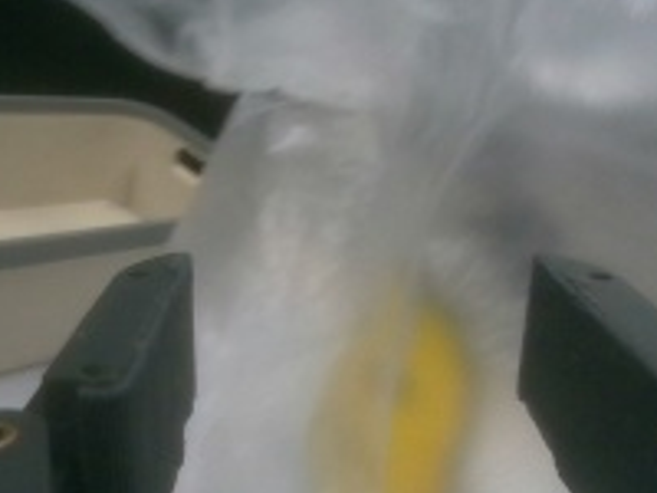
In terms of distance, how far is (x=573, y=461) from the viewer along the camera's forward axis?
3.39 inches

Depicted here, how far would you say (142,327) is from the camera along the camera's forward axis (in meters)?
0.083

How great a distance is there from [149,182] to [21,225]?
10.6 centimetres

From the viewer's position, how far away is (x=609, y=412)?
0.078 meters

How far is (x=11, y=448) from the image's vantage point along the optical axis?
6.6 centimetres

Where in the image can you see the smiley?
[399, 412]

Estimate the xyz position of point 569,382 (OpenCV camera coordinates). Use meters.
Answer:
(0.029, 0.016, 0.087)

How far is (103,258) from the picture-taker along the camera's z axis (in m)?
0.377

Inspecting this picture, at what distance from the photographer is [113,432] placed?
0.070 meters

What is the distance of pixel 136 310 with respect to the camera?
87mm

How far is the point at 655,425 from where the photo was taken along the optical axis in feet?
0.229

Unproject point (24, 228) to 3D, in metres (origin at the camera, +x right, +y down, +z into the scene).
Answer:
(-0.223, -0.013, 0.514)
